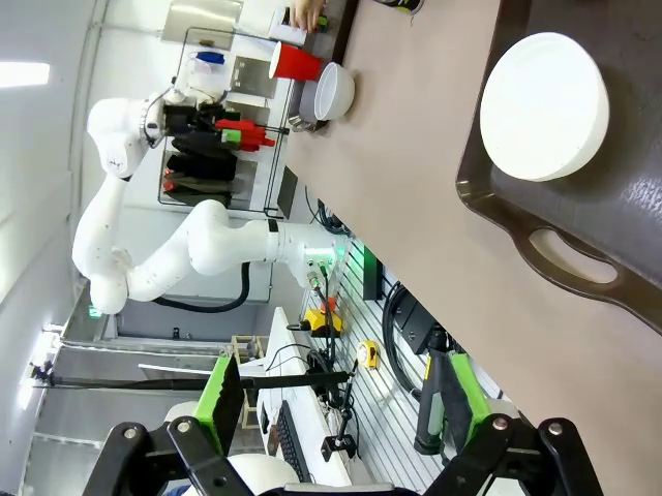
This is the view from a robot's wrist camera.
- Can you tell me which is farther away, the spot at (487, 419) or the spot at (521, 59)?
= spot at (521, 59)
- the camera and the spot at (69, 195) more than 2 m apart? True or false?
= True
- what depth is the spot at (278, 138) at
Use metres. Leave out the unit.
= 4.38
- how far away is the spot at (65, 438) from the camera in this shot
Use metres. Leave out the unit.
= 2.48
